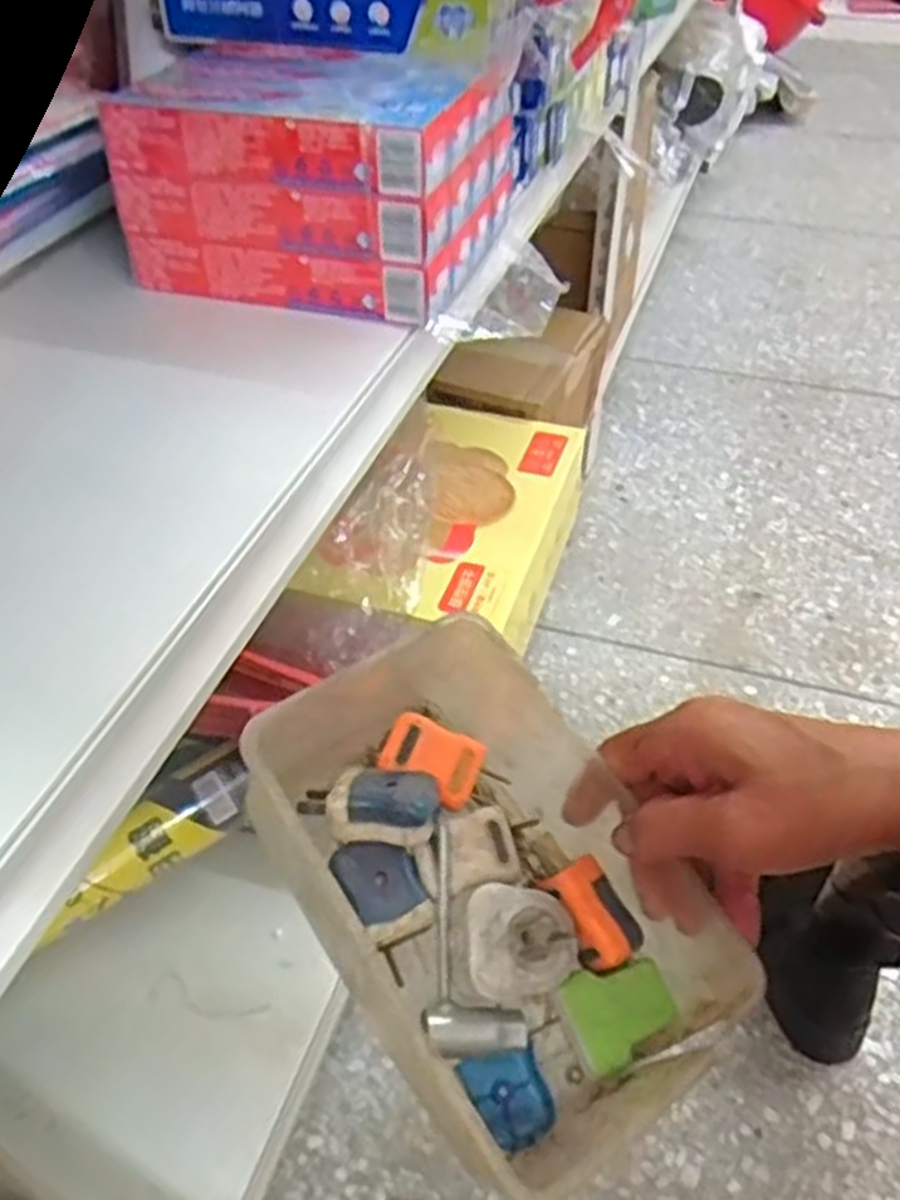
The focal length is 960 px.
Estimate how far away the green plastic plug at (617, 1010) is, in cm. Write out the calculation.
Opposite edges: (575, 971), (623, 1069)
Real size ≈ 4.5 cm
Size in the image = √((623 − 575)² + (1069 − 971)²) = 109 px
Distance from the camera = focal length × real size / size in the image = 960 × 4.5 / 109 = 39.6 cm
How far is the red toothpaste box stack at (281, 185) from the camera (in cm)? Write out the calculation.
Opposite edges: (106, 160), (512, 190)
Real size ≈ 27.4 cm
Size in the image = √((512 − 106)² + (190 − 160)²) = 407 px
Distance from the camera = focal length × real size / size in the image = 960 × 27.4 / 407 = 64.6 cm
